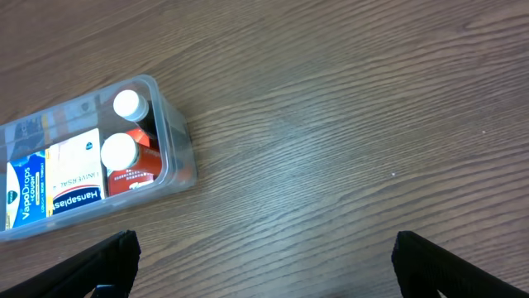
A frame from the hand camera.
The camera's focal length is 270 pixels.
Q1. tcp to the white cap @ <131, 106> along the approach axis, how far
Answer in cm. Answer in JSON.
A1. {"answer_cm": 19.9}

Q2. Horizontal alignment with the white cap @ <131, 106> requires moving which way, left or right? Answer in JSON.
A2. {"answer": "left"}

